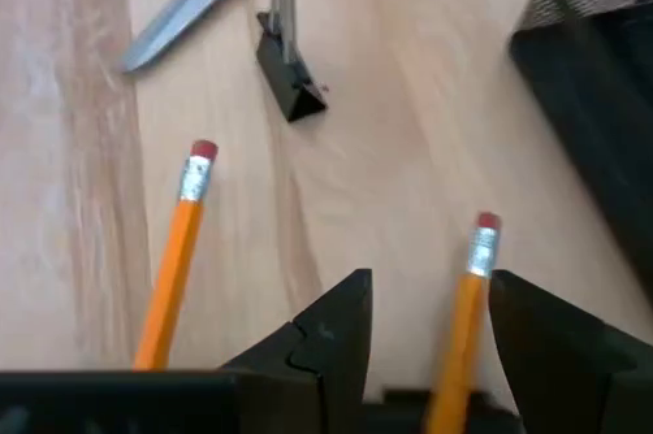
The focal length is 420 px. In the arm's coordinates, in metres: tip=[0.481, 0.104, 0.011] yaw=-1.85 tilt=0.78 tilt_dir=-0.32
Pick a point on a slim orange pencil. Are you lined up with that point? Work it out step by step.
Slim orange pencil: pixel (459, 321)
Going straight down, the gripper lands at: (422, 300)
Gap right in the image ≈ 0.009 m
Gap up in the image ≈ -0.008 m
Image right, in the arm's axes = (cos(yaw), sin(yaw)) = (cos(-1.85), sin(-1.85)) = (-0.276, -0.961)
Image up, in the arm's axes = (-sin(yaw), cos(yaw)) = (0.961, -0.276)
Move = gap right · image right + gap up · image up = 0.009 · (-0.276, -0.961) + (-0.008) · (0.961, -0.276) = (-0.010, -0.006) m
New position = tip + move = (0.481, 0.104) + (-0.010, -0.006) = (0.471, 0.098) m
Distance to move = √((-0.010)² + (-0.006)²) = 0.012 m
Lined up (within 0.02 m)? 0.012 < 0.02, so yes
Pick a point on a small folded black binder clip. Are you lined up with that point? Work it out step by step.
Small folded black binder clip: pixel (290, 82)
Going straight down, the gripper lands at: (422, 300)
Gap right in the image ≈ -0.043 m
Gap up in the image ≈ 0.065 m
Image right, in the arm's axes = (cos(yaw), sin(yaw)) = (cos(-1.85), sin(-1.85)) = (-0.276, -0.961)
Image up, in the arm's axes = (-sin(yaw), cos(yaw)) = (0.961, -0.276)
Move = gap right · image right + gap up · image up = -0.043 · (-0.276, -0.961) + 0.065 · (0.961, -0.276) = (0.074, 0.023) m
New position = tip + move = (0.481, 0.104) + (0.074, 0.023) = (0.555, 0.127) m
Distance to move = √(0.074² + 0.023²) = 0.077 m
Lined up (within 0.02 m)? 0.077 ≥ 0.02, so no
